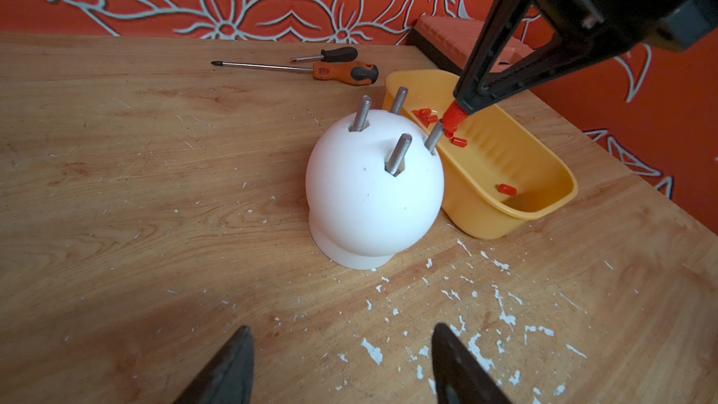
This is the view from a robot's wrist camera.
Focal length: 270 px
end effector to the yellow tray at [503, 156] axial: 12 inches
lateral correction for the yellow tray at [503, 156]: Right
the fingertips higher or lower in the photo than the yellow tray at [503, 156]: Lower
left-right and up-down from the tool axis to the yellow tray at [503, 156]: Right: 9 inches, down: 2 inches
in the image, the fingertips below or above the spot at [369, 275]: Below
